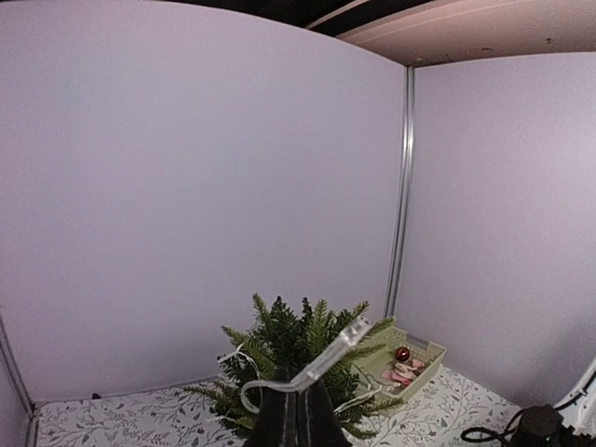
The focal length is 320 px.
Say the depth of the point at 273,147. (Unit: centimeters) The point at 273,147 appears at a camera distance of 77.1cm.
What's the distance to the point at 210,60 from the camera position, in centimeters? The camera is separated from the point at 210,60 by 64.4cm.
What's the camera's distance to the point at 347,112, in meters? The range from the camera to the point at 347,112 is 0.866m.
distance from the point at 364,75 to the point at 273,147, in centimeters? As the crow flies, the point at 364,75 to the point at 273,147 is 38.0cm.
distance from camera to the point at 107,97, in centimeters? From the viewpoint of this photo, the point at 107,97 is 54.7cm away.
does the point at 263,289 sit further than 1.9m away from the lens no
